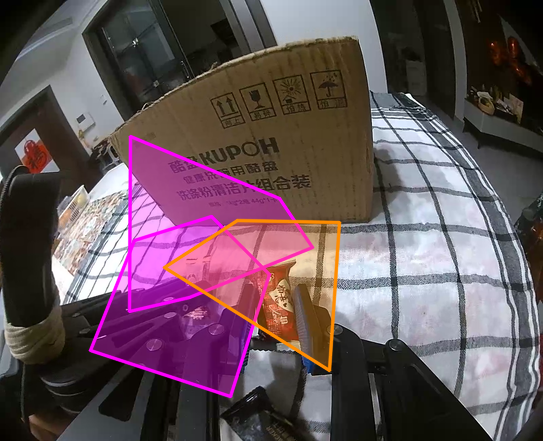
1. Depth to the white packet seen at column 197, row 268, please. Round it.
Approximately 0.18 meters.
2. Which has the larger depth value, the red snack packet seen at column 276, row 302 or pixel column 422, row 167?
Pixel column 422, row 167 is farther.
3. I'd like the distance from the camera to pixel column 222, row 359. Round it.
It's about 0.07 meters away.
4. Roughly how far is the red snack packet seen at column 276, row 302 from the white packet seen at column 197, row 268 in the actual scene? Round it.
Around 0.09 meters.
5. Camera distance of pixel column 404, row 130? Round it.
Pixel column 404, row 130 sits about 0.26 meters away.
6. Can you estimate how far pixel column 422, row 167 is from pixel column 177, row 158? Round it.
Estimated: 0.26 meters.
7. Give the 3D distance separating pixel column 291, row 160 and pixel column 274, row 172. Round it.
Roughly 0.02 meters.
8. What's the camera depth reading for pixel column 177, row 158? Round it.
I'd estimate 0.16 meters.
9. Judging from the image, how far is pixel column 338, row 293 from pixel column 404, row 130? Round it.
Looks like 0.29 meters.
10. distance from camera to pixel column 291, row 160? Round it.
Close to 0.14 meters.
